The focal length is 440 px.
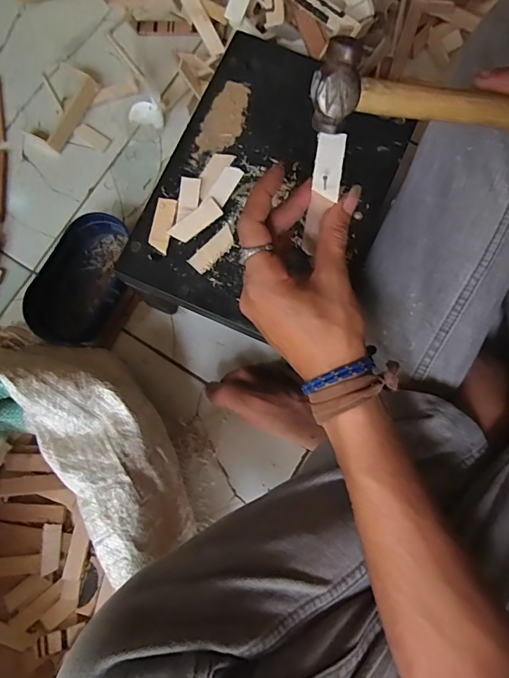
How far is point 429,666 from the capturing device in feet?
0.797

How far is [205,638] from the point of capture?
0.239 metres

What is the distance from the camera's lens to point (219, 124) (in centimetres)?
42.0

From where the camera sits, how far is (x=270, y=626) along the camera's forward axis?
257mm

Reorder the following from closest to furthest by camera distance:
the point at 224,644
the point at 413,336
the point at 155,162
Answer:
the point at 224,644 → the point at 413,336 → the point at 155,162

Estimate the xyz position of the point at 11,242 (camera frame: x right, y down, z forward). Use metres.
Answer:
(-0.304, -0.120, 0.546)

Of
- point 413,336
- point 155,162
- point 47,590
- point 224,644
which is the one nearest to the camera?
point 224,644

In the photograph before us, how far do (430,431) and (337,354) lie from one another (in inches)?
5.13

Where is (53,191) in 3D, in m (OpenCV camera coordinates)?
(-0.255, -0.187, 0.553)

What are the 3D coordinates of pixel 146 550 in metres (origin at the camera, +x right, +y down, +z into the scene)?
(-0.090, 0.175, 0.362)

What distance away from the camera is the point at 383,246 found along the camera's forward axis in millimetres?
427

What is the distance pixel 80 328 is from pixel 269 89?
1.086ft

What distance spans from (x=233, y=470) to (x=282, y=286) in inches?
11.42

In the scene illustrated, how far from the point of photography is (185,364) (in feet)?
1.703

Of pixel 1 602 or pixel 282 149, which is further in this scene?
pixel 1 602

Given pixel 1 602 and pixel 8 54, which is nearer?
pixel 1 602

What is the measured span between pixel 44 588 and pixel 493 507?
17.58 inches

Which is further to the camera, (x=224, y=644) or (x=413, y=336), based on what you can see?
(x=413, y=336)

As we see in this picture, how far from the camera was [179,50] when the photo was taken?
22.14 inches

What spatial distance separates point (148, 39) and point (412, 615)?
2.257 feet

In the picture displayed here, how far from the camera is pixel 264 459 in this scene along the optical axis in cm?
50.5

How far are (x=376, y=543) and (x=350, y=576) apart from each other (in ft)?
0.121

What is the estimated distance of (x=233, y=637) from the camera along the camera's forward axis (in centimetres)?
24.4
